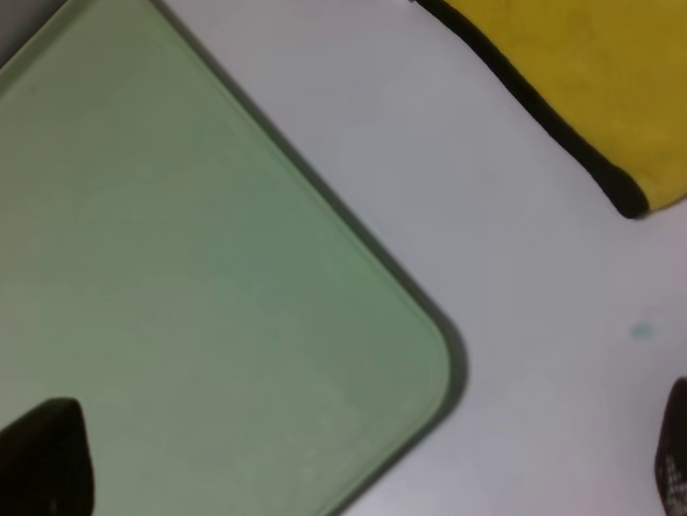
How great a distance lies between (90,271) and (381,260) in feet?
0.620

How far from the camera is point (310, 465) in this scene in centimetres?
36.0

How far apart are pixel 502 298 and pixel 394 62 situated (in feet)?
0.497

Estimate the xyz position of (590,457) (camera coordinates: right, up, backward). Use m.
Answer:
(0.110, -0.088, -0.317)

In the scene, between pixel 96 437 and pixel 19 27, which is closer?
pixel 96 437

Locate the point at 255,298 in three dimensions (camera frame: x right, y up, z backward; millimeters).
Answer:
(-49, -23, -396)

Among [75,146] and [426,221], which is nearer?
[426,221]

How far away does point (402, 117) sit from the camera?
0.395 metres

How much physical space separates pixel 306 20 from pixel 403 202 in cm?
13.8

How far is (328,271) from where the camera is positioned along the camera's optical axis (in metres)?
0.384

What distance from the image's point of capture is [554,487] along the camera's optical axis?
319 mm

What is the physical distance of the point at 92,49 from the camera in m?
0.488

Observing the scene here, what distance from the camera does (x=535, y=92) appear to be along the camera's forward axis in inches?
14.48

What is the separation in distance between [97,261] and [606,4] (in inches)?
12.75

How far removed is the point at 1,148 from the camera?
496 millimetres

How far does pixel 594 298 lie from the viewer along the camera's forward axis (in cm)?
33.4

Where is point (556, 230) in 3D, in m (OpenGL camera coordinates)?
(0.104, 0.014, -0.349)

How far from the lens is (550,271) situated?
34.4 centimetres

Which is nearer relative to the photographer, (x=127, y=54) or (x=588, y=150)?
(x=588, y=150)

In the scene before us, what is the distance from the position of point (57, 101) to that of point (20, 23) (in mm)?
78

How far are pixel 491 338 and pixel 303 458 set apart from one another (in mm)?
113
